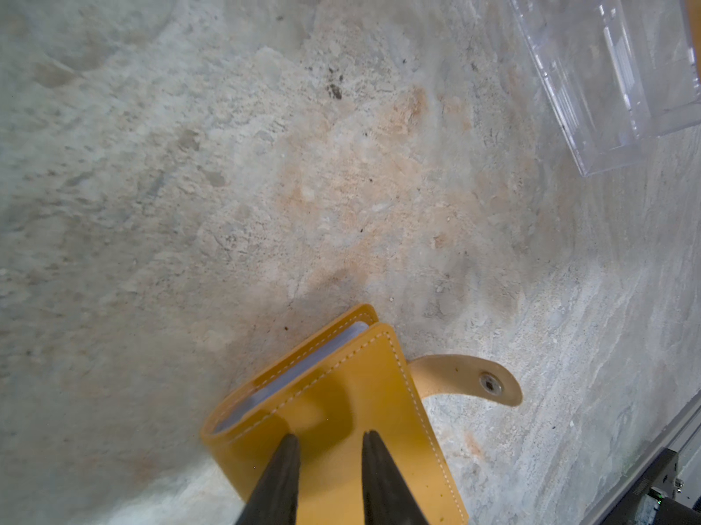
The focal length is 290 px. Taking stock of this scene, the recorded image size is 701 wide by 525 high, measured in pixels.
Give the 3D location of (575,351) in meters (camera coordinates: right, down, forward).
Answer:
(0.177, 0.066, 0.242)

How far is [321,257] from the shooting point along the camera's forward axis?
0.117 m

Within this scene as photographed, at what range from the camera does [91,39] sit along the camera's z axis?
77mm

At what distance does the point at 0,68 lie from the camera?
6.8cm

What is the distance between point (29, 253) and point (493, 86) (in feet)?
0.676

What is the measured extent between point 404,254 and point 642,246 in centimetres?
29.7

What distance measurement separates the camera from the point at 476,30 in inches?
6.21

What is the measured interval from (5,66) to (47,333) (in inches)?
2.49

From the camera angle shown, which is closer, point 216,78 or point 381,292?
point 216,78

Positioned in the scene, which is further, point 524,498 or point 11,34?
point 524,498

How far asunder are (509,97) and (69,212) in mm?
206

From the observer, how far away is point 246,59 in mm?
99

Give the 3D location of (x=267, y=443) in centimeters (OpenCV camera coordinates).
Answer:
(-2.5, 5.1, 8.4)

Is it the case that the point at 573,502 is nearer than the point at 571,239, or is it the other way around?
the point at 571,239

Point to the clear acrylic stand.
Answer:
(607,81)

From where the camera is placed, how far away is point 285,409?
0.283 feet

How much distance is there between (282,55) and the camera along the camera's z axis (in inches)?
4.14

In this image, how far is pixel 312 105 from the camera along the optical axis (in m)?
0.112
